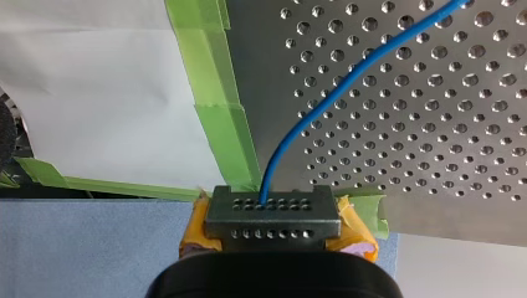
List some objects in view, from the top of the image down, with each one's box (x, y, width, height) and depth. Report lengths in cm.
1. perforated metal plate: [227, 0, 300, 245]; 26.8 cm
2. white paper sheet: [0, 0, 225, 190]; 34.3 cm
3. green tape: [167, 0, 94, 191]; 26.0 cm
4. black round object: [0, 102, 16, 69]; 41.4 cm
5. green tape: [16, 158, 184, 43]; 49.3 cm
6. green tape: [0, 171, 20, 18]; 51.6 cm
7. green tape: [349, 195, 40, 45]; 35.0 cm

